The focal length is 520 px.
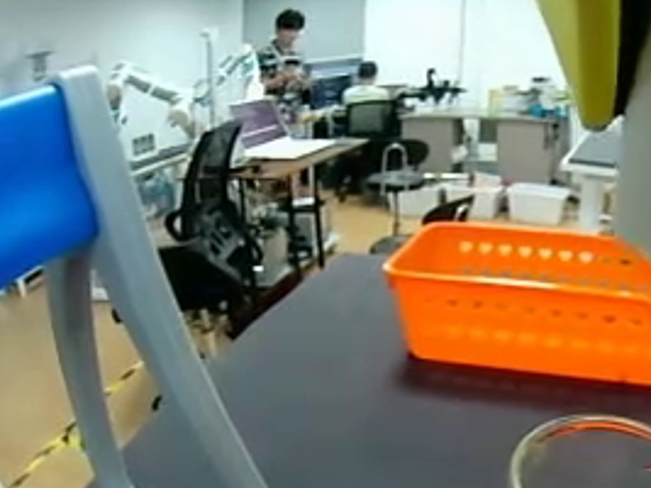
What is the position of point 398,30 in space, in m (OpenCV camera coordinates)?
(0.578, -2.288, 5.207)

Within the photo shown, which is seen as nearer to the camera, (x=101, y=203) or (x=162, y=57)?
(x=101, y=203)

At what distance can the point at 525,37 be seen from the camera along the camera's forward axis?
443.5 cm

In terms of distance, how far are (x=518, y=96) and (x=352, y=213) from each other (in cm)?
153.2

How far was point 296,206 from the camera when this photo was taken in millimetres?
2785

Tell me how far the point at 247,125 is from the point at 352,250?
122.6cm

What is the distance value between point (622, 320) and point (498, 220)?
3303 mm

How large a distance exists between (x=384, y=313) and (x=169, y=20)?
569.5cm

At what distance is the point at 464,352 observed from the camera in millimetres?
428

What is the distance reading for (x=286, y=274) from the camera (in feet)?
8.767

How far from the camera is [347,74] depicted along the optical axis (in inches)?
220.86

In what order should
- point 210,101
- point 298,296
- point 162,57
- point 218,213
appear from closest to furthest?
point 298,296 → point 218,213 → point 210,101 → point 162,57

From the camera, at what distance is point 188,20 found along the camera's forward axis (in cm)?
547.7

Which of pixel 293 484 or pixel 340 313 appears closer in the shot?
pixel 293 484

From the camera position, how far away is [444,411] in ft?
1.231

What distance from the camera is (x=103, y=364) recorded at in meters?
2.310

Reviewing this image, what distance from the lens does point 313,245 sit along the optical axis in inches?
114.56

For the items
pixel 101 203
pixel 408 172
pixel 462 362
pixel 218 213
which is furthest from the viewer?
pixel 408 172

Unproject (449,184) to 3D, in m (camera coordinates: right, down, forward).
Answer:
(0.869, -0.439, 3.670)

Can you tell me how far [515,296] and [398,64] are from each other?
17.410ft

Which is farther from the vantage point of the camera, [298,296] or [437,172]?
[437,172]

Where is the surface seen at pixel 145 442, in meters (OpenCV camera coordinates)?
(-0.162, 0.148, 0.398)

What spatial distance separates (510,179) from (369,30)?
107.40 inches
